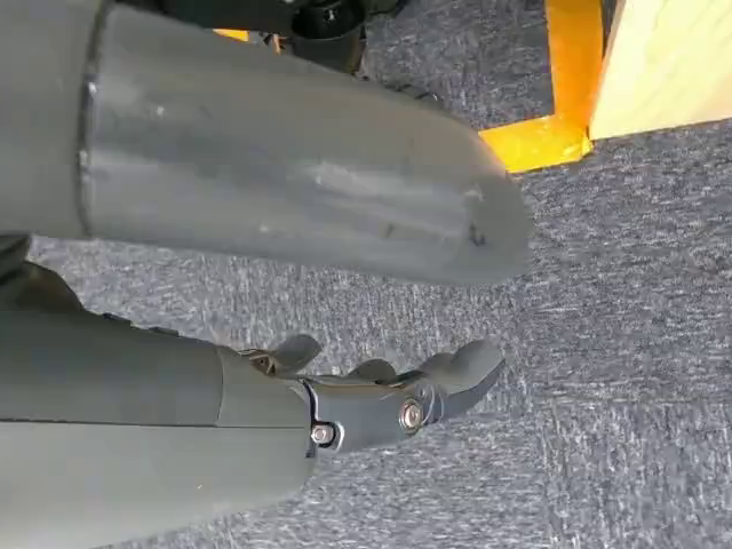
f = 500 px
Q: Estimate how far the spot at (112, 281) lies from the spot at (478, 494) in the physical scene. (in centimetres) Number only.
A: 69.1
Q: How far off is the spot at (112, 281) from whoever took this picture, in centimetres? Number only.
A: 86.8
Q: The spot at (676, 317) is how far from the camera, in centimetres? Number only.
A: 55.8
